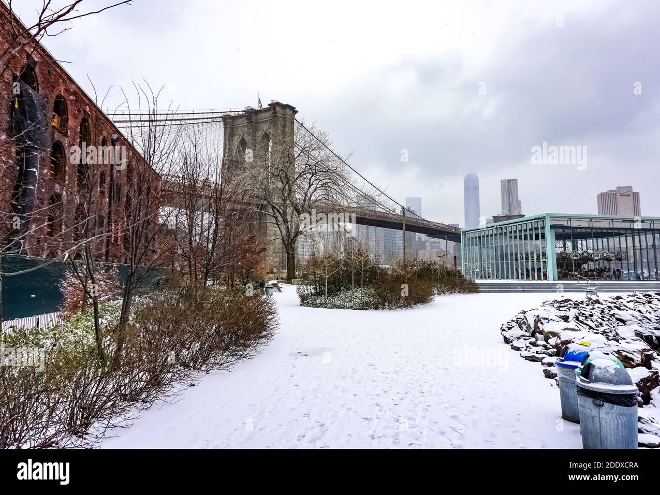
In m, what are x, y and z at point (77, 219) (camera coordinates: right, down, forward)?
(-4.69, -0.53, 6.77)

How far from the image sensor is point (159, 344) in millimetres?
4458

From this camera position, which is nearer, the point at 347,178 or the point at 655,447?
the point at 655,447

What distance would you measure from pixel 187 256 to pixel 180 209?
1128mm

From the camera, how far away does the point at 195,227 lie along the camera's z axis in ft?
28.9

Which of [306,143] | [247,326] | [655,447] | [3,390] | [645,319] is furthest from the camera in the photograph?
[306,143]

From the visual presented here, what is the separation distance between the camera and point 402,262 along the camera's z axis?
20.0 m

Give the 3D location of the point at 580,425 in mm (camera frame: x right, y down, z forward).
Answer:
(2277, 1621, 3348)

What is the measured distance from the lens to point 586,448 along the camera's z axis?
9.83ft

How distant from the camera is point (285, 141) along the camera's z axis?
25.3 m

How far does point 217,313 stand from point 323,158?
1989cm

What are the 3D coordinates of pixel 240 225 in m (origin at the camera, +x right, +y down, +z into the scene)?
(-2.90, -0.72, 11.76)

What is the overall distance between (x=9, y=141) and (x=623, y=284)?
34895mm

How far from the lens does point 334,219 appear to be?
24470mm

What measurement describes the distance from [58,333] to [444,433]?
6.78 meters

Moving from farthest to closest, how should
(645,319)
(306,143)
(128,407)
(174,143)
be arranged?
(306,143) → (645,319) → (174,143) → (128,407)

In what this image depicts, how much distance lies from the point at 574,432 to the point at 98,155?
269 inches

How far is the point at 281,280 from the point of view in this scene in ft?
112

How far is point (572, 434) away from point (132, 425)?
4429 millimetres

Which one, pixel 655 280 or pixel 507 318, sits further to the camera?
pixel 655 280

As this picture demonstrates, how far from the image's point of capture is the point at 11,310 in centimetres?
807

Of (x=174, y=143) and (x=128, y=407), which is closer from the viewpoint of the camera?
(x=128, y=407)

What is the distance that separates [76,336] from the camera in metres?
5.62
